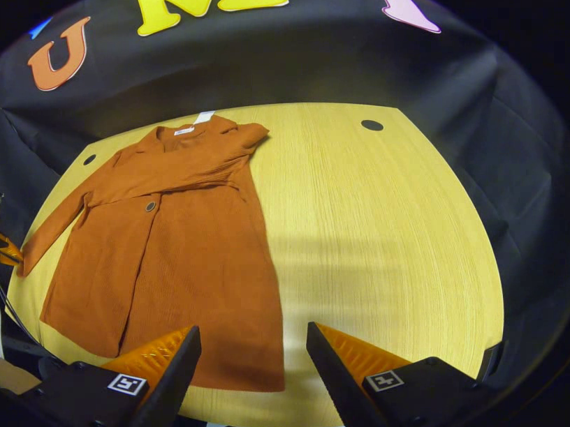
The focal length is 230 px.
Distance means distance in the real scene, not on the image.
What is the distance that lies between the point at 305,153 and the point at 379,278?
285 mm

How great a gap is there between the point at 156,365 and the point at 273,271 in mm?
196

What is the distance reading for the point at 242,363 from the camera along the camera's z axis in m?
0.187

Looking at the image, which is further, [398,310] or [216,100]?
[216,100]

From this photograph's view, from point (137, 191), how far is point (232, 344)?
0.346 m

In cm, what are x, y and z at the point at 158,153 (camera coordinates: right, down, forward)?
(-29.2, -17.0, 45.5)

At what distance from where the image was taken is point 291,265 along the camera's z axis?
10.70 inches

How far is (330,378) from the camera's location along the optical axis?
8.7 cm

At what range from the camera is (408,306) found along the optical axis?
224 mm

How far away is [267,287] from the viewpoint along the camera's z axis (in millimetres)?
247

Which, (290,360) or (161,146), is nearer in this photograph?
(290,360)

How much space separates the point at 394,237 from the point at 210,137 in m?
0.427

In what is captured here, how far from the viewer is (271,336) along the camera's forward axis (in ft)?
0.686

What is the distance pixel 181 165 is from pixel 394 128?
0.500 meters

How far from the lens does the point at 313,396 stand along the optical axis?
163mm

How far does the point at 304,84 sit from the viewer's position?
1.665ft

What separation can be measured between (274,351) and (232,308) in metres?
0.074

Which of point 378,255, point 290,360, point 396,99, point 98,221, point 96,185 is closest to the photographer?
point 290,360

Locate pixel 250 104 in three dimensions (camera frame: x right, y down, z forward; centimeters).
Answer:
(-8.7, -36.0, 57.6)

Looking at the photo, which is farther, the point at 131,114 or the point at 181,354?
the point at 131,114

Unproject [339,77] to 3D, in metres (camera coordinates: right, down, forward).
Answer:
(0.156, -0.405, 0.477)

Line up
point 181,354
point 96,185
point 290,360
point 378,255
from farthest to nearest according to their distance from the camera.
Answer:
point 96,185 → point 378,255 → point 290,360 → point 181,354

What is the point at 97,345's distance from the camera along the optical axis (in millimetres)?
176
